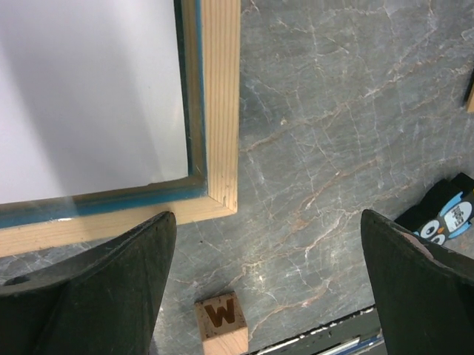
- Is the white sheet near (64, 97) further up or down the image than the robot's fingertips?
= up
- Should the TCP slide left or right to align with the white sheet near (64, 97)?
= left
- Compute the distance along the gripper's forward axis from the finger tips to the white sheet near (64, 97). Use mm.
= 24
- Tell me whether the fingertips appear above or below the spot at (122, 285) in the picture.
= above
